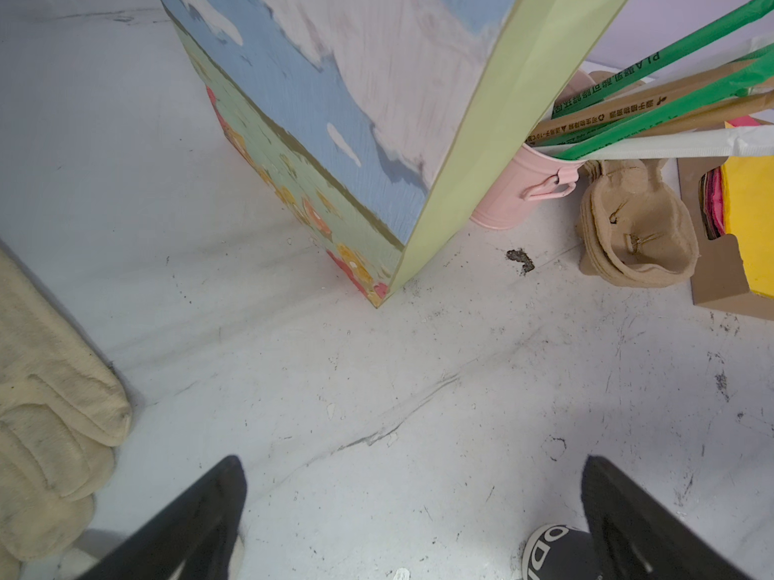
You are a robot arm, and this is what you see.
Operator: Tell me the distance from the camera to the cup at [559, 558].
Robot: 24.5 cm
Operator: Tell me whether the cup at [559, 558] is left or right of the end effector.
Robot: right
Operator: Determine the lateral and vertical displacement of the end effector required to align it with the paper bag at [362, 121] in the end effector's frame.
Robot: left by 1.8 cm, then up by 8.3 cm
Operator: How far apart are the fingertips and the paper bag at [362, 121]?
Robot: 11.1 cm
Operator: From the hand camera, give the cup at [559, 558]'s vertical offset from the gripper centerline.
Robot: down by 18.8 cm
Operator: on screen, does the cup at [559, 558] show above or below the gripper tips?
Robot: below
